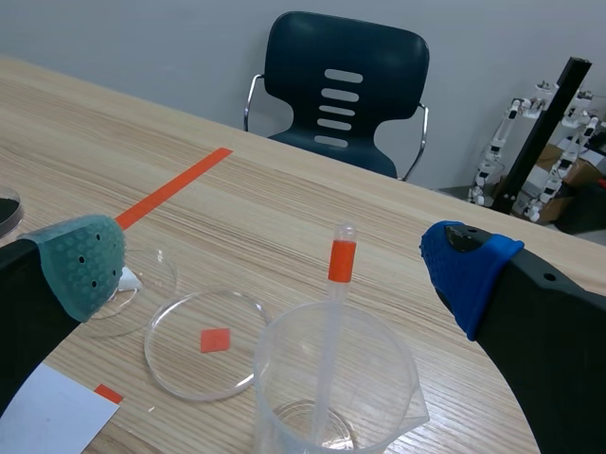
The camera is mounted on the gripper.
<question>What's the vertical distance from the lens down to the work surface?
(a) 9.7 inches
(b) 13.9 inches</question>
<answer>a</answer>
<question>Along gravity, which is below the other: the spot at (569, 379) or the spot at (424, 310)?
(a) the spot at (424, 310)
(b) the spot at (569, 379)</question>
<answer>a</answer>
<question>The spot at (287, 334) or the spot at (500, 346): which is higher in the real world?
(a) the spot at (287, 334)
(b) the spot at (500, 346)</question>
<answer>b</answer>
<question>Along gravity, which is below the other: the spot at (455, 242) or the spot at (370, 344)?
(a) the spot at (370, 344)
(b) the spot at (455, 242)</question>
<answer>a</answer>
